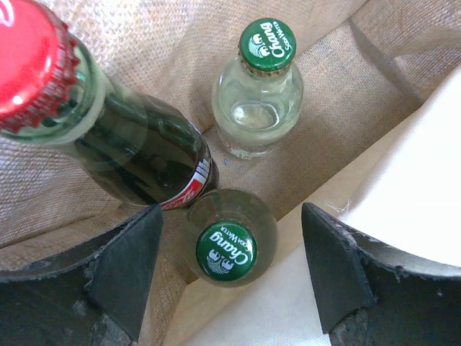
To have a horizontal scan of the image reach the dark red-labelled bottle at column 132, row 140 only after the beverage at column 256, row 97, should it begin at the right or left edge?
Right.
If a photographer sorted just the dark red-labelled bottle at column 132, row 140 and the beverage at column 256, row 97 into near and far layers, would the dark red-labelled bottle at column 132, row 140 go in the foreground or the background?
The foreground.
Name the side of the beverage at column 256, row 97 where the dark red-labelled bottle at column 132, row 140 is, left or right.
Left.
